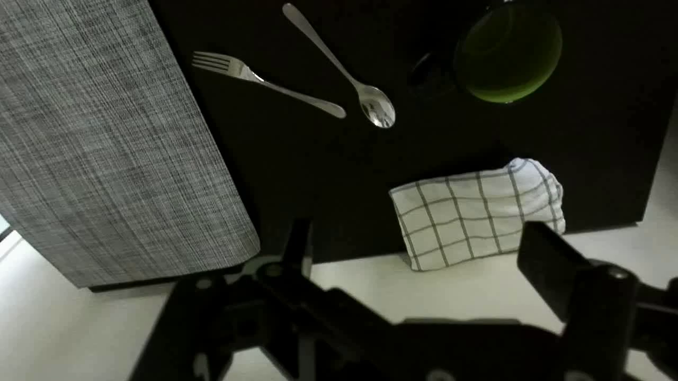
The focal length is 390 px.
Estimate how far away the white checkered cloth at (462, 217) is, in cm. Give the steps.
Physical size ≈ 21.2 cm
Edge pixels: (402, 231), (563, 194)
Size in the image = √((563 − 402)² + (231 − 194)²) = 165 px
Distance from the camera = focal length × physical size / size in the image = 390 × 21.2 / 165 = 50.1 cm
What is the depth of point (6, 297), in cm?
73.9
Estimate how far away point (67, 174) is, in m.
0.52
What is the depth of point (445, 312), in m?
0.52
